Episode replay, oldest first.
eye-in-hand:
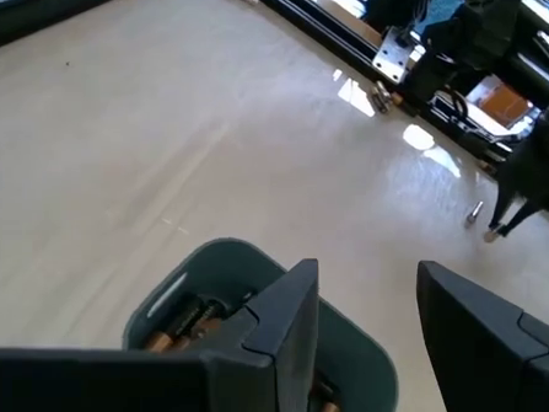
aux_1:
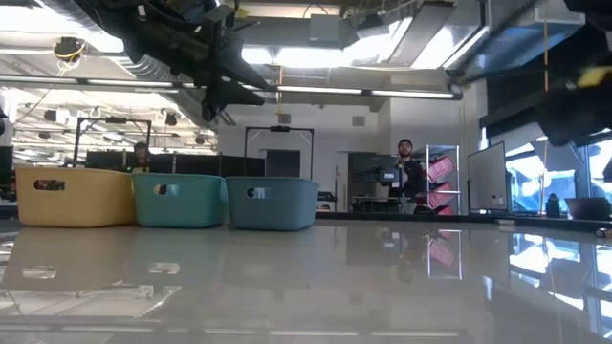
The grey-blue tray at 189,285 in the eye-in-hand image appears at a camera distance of 260mm.
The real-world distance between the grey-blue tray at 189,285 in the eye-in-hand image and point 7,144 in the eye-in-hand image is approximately 164mm.
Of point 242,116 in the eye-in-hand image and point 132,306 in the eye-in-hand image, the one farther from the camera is point 242,116 in the eye-in-hand image.
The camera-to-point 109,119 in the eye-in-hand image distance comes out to 346mm.
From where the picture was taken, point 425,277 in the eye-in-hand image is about 91mm away.
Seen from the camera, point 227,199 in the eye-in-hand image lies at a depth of 348mm.
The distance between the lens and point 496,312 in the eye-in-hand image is 68mm.
